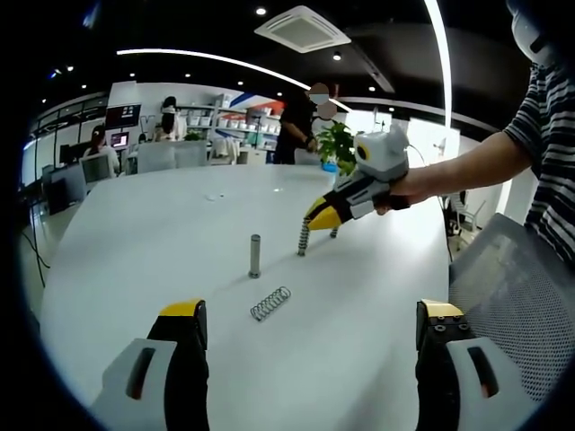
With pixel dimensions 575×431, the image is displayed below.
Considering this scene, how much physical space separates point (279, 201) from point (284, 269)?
12.42 inches

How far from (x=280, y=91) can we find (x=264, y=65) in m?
1.26

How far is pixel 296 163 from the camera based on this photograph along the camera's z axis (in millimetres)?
1574

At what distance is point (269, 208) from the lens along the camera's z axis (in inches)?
18.87

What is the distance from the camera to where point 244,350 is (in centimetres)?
13.4

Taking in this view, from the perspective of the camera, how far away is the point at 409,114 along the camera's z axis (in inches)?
152.12

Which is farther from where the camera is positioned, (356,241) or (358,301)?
(356,241)

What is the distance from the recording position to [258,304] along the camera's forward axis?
19.1cm

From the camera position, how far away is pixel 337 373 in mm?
124

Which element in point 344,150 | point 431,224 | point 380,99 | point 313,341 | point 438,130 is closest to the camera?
point 313,341

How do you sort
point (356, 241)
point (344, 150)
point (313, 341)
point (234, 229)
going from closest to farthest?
point (313, 341), point (234, 229), point (356, 241), point (344, 150)

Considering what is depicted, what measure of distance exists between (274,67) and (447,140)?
4.39 meters

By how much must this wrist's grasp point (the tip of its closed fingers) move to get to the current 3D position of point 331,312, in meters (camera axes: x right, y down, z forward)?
(0.029, 0.050, 0.082)

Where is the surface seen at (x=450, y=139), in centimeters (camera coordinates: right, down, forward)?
(347.7, -185.9, 316.4)

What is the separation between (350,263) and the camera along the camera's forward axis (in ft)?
0.99

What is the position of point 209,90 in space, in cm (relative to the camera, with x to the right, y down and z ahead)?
(-233.8, -323.2, 354.2)

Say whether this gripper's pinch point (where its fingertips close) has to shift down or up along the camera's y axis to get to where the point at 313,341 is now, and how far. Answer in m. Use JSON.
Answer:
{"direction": "down", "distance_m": 0.062}

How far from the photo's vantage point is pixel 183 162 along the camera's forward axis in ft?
3.00

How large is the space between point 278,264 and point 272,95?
17.927ft

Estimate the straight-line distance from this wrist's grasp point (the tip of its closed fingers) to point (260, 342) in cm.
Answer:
7.8

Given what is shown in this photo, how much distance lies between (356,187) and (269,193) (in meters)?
0.38

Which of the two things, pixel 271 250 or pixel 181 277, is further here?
pixel 271 250

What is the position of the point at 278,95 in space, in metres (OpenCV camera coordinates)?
(-0.689, -3.447, 4.487)

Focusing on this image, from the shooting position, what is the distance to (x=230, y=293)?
0.650 feet

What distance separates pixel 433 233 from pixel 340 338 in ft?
1.76

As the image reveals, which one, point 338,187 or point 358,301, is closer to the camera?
point 358,301

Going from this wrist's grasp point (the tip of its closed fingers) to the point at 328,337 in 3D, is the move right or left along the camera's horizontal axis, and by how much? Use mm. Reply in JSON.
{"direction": "right", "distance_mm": 23}
